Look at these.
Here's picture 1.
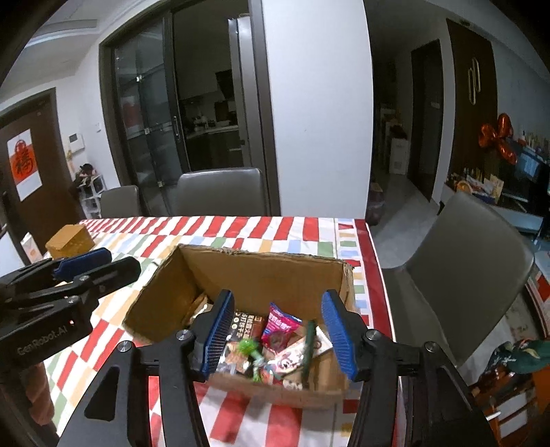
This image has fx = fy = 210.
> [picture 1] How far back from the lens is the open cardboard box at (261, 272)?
26.5 cm
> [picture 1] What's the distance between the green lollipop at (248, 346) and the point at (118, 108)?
216.1 cm
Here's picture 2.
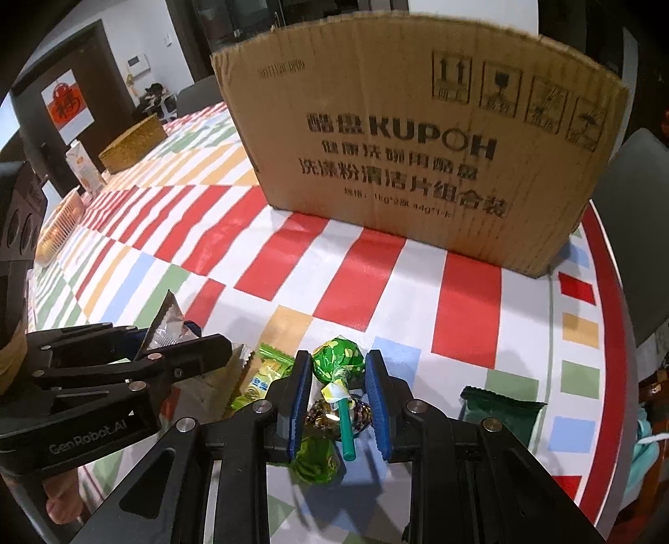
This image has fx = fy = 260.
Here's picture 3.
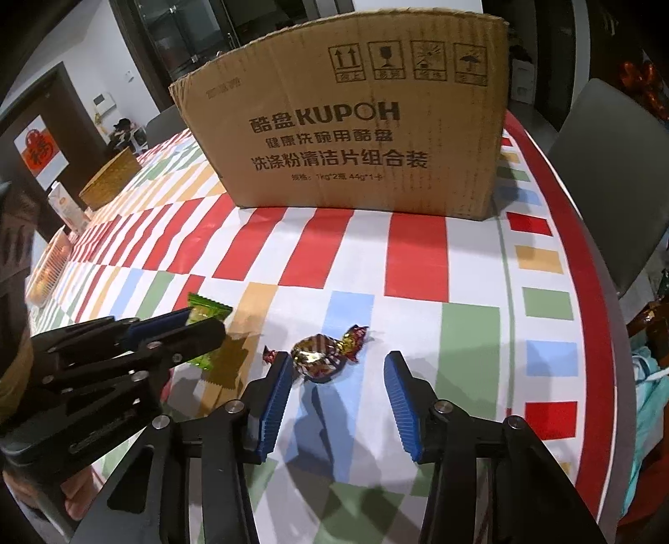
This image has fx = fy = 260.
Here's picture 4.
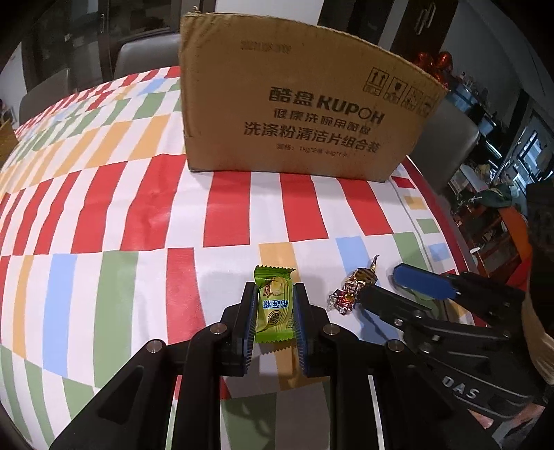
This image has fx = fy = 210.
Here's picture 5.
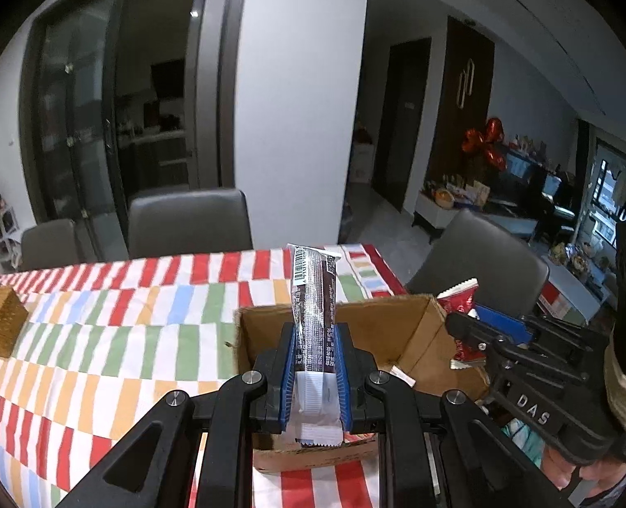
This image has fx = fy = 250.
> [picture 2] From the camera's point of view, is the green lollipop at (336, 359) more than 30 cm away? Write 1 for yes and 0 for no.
0
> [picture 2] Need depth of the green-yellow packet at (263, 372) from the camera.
12.9 cm
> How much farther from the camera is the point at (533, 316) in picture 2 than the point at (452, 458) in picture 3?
8.0 cm
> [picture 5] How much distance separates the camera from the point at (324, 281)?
12.8 cm
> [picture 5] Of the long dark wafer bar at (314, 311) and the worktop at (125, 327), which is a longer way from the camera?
the worktop
